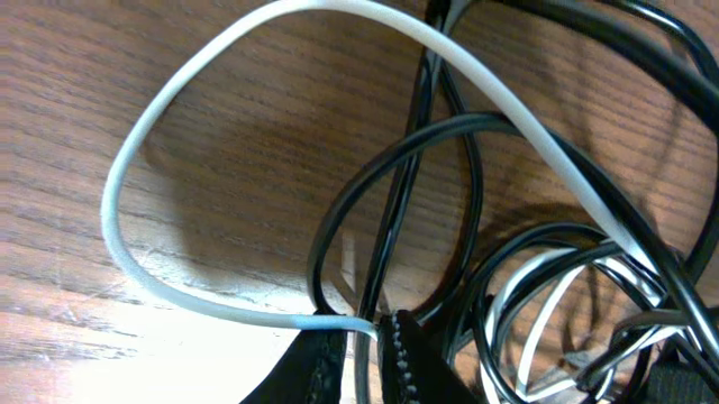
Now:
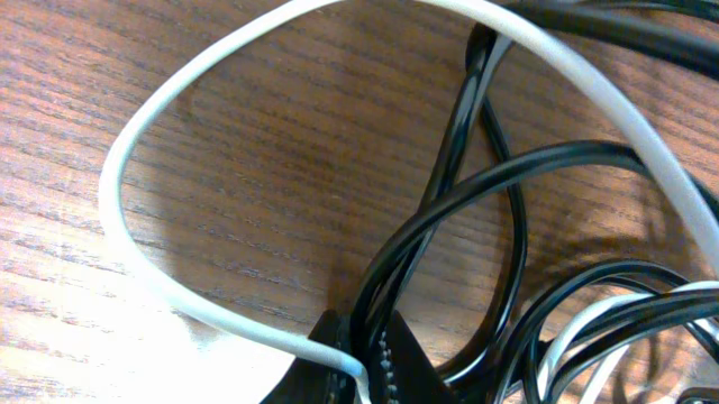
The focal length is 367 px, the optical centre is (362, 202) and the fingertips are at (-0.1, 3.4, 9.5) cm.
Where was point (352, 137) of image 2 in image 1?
[319, 117]
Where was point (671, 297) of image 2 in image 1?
[591, 250]
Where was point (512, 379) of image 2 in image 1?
[464, 328]
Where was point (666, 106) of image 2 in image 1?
[588, 91]
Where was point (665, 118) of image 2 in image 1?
[588, 101]
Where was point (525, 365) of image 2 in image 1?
[474, 316]
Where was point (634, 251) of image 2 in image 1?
[567, 216]
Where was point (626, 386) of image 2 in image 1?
[572, 338]
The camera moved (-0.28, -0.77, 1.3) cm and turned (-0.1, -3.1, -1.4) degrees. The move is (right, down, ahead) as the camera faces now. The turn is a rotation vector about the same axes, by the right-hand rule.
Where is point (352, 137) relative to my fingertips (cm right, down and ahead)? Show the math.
In image 1: (319, 117)
Lens distortion: small
Without the rotation = (319, 117) rotated by (0.1, 3.1, 1.4) degrees = (341, 116)
Shift in y = 116 - 137 = -21 px
Pixels from centre = 116 - 202 = -86 px
Depth = (focal length × move down - pixels from centre × move ahead) / shift = (367 × (-0.77) - (-86) × 1.3) / (-21) = (-282.59 - (-111.8)) / (-21) = -170.79 / (-21) = 8.1 cm
Right of the camera = (x - centre x) × depth / focal length = (352 - 362) × 8.1 / 367 = -0.2 cm
Down from the camera = (y - centre y) × depth / focal length = (137 - 202) × 8.1 / 367 = -1.4 cm
Offset = (right, down, depth) - fingertips = (-0.2, -1.4, 8.1) - (-0.1, 3.4, 9.5) = (-0.1, -4.8, -1.4) cm
Is that point where the fingertips would close? no
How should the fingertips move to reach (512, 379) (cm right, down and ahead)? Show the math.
In image 1: (464, 328)
Lens distortion: small
Without the rotation = (464, 328) rotated by (0.1, 3.1, 1.4) degrees = (482, 332)
Shift in y = 332 - 379 = -47 px
Pixels from centre = 332 - 202 = 130 px
Depth = (focal length × move down - pixels from centre × move ahead) / shift = (367 × (-0.77) - 130 × 1.3) / (-47) = (-282.59 - 169) / (-47) = -451.59 / (-47) = 9.6 cm
Right of the camera = (x - centre x) × depth / focal length = (512 - 362) × 9.6 / 367 = 3.9 cm
Down from the camera = (y - centre y) × depth / focal length = (379 - 202) × 9.6 / 367 = 4.6 cm
Offset = (right, down, depth) - fingertips = (3.9, 4.6, 9.6) - (-0.1, 3.4, 9.5) = (4.0, 1.2, 0.1) cm
Is that point where the fingertips would close? maybe
